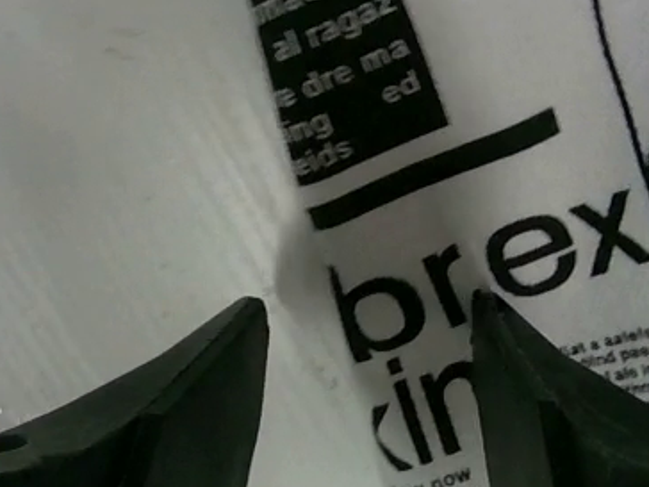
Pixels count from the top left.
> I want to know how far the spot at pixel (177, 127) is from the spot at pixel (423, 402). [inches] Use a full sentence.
The Euclidean distance from the spot at pixel (177, 127) to the spot at pixel (423, 402) measures 3.3 in.
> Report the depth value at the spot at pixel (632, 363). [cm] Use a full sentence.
The spot at pixel (632, 363) has a depth from the camera of 14.8 cm.
